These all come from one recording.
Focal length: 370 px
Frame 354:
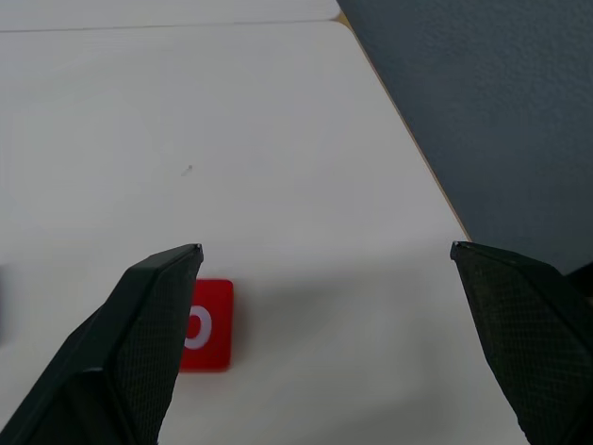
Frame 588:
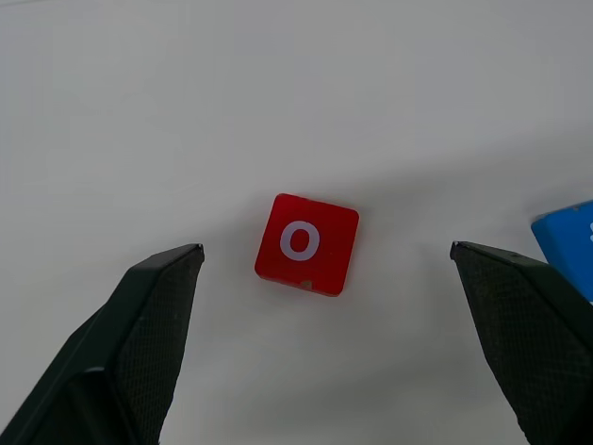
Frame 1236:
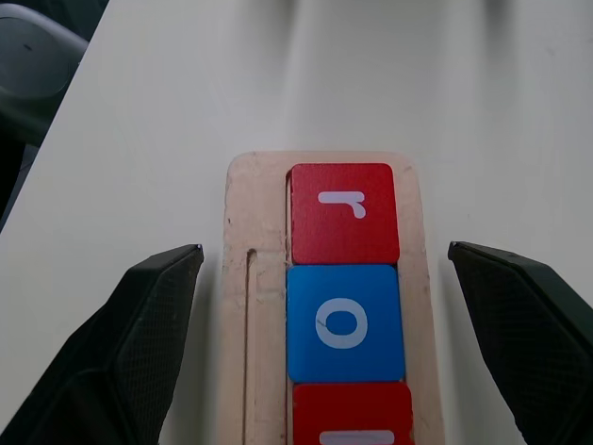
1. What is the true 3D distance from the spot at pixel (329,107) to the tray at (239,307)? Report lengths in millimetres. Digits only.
91
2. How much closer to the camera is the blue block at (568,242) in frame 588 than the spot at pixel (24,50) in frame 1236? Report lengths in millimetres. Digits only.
160
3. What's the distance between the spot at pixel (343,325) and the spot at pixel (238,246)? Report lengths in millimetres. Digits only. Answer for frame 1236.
36
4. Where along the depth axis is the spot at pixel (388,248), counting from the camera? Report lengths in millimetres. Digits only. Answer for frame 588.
134
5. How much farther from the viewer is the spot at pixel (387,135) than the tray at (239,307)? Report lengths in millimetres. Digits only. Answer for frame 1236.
47
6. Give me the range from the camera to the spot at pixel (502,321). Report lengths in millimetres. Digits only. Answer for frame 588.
79
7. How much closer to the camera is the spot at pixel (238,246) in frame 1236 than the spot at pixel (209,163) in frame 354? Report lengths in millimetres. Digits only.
67
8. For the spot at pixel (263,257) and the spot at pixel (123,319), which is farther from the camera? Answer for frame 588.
spot at pixel (263,257)
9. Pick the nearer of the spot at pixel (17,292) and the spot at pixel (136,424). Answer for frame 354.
spot at pixel (136,424)
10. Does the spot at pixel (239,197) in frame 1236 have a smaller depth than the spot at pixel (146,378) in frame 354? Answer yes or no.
No.
